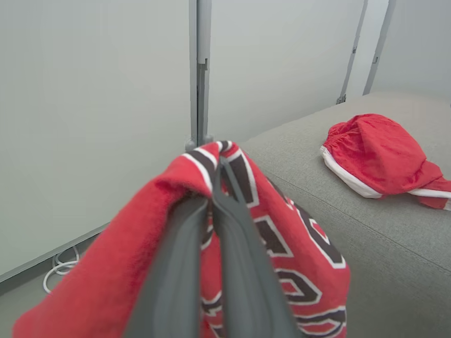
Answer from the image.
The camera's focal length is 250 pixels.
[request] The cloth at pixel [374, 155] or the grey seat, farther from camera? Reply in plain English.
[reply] The cloth.
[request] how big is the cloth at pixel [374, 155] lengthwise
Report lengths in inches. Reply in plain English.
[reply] Roughly 8.7 inches.
